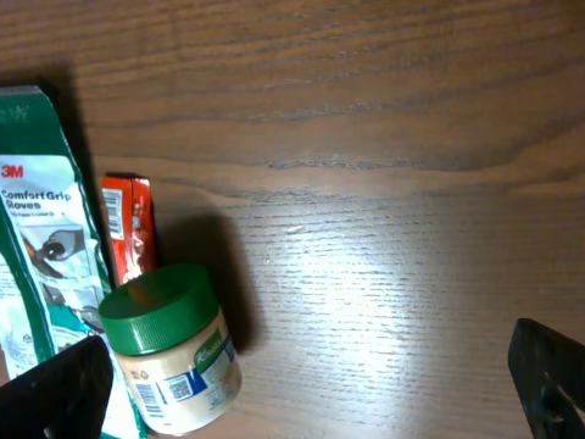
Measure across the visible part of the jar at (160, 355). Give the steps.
Physical size: about 6.2 cm
Edges: (122, 371), (227, 329)
Size in pixels = sqrt((227 - 122)^2 + (371 - 329)^2) = 113 px
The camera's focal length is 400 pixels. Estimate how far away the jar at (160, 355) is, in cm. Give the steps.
Depth = focal length * physical size / size in pixels = 400 * 6.2 / 113 = 21.9 cm
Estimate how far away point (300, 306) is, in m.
0.254
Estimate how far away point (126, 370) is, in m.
0.219
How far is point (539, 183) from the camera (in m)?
0.191
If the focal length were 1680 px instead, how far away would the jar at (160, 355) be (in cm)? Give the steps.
Depth = focal length * physical size / size in pixels = 1680 * 6.2 / 113 = 92.2 cm
